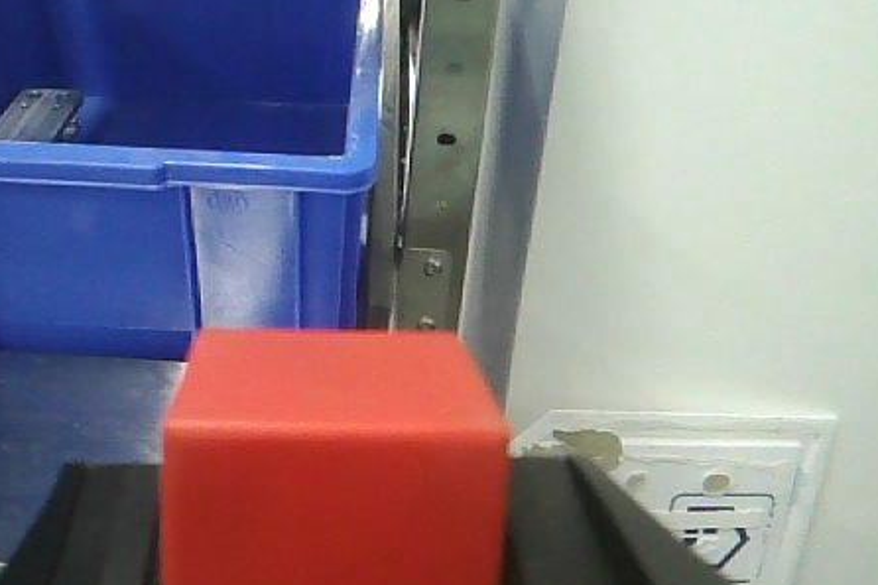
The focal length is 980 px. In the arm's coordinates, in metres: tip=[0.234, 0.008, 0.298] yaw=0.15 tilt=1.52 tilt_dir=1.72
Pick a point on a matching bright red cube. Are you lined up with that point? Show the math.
Matching bright red cube: at (335, 522)
Going straight down, the gripper lands at: (320, 508)
Gap right in the image ≈ 0.001 m
Gap up in the image ≈ -0.025 m
Image right, in the arm's axes = (cos(yaw), sin(yaw)) = (cos(0.15), sin(0.15)) = (0.989, 0.149)
Image up, in the arm's axes = (-sin(yaw), cos(yaw)) = (-0.149, 0.989)
Move = gap right * image right + gap up * image up = 0.001 * (0.989, 0.149) + (-0.025) * (-0.149, 0.989) = (0.005, -0.025) m
Goal = tip + move = (0.234, 0.008) + (0.005, -0.025) = (0.239, -0.017) m
Length of the move = sqrt(0.005^2 + (-0.025)^2) = 0.025 m
Lined up (within 0.02 m)? 0.025 >= 0.02, so no
